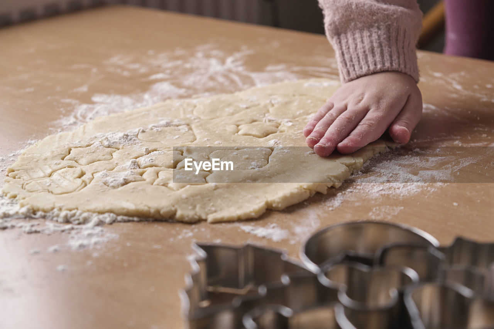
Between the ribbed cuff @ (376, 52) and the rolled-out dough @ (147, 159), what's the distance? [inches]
approximately 8.6 in
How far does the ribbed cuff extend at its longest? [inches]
approximately 2.7 in
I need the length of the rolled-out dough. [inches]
approximately 11.6 in
